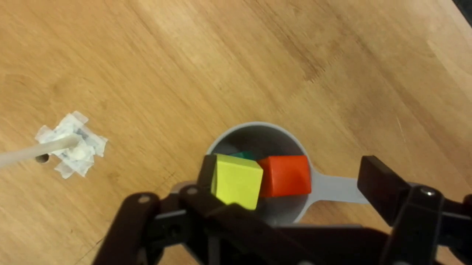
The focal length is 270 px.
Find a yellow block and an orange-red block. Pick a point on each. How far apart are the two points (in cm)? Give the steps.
Yellow block: pixel (236, 180), depth ≈ 17.2 cm
Orange-red block: pixel (285, 177), depth ≈ 19.2 cm
Gap across the image ≈ 3.5 cm
Depth gap = 19.2 - 17.2 = 2.0 cm
Straight-line distance = √(gap across the image² + depth gap²) = √(3.5² + 2.0²) = 4.0 cm
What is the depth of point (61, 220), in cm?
21.5
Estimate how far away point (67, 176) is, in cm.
21.7
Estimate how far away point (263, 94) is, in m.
0.26
